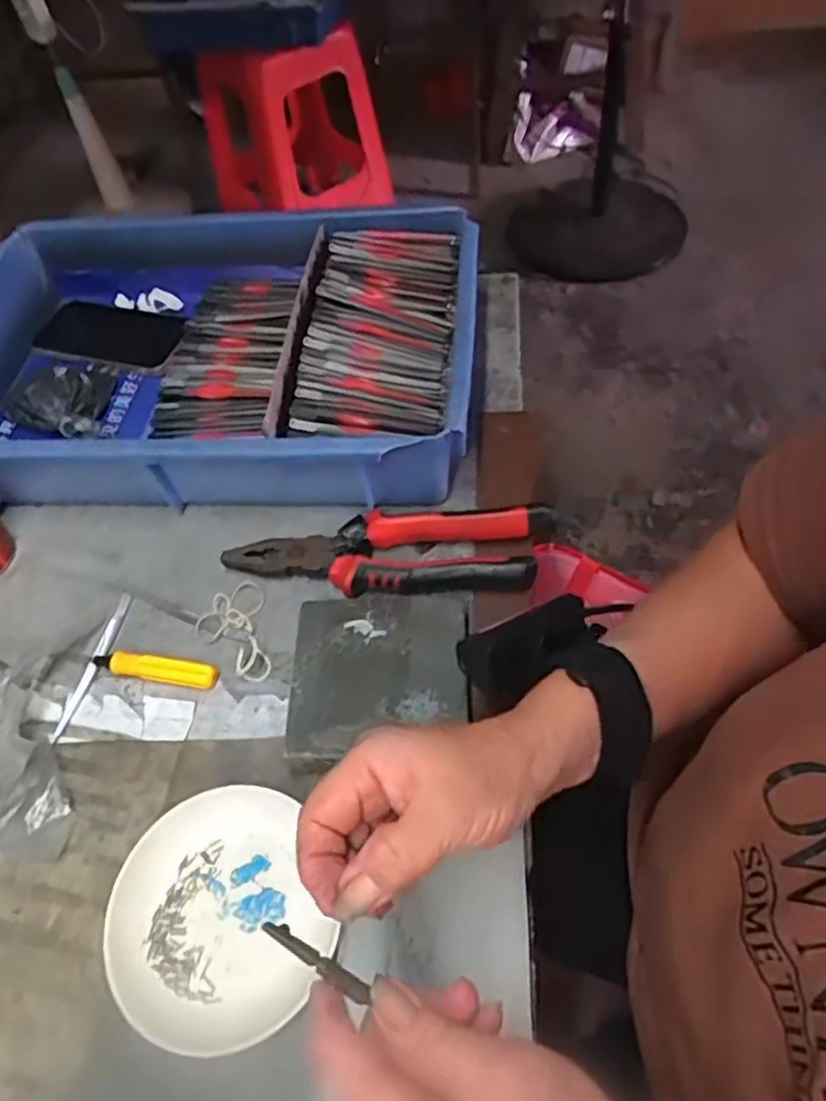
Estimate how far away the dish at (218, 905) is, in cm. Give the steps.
Endpoints: (220, 787), (220, 1057)
True span ≈ 13.8 cm
Apparent span = 1057 − 787 = 270 px
Focal length ≈ 710 px
Depth = focal length × true span ÷ apparent span = 710 × 13.8 ÷ 270 = 36.3 cm
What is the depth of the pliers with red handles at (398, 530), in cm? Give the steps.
Endpoints: (224, 566), (533, 558)
True span ≈ 21.2 cm
Apparent span = √((533 − 224)² + (566 − 558)²) = 309 px
Depth = focal length × true span ÷ apparent span = 710 × 21.2 ÷ 309 = 48.7 cm
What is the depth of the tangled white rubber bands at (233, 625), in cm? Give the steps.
Endpoints: (246, 580), (246, 682)
True span ≈ 6.7 cm
Apparent span = 682 − 580 = 102 px
Depth = focal length × true span ÷ apparent span = 710 × 6.7 ÷ 102 = 46.6 cm
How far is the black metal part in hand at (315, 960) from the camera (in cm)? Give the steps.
Endpoints: (264, 923), (371, 1001)
True span ≈ 4.7 cm
Apparent span = √((371 − 264)² + (1001 − 923)²) = 132 px
Depth = focal length × true span ÷ apparent span = 710 × 4.7 ÷ 132 = 25.3 cm
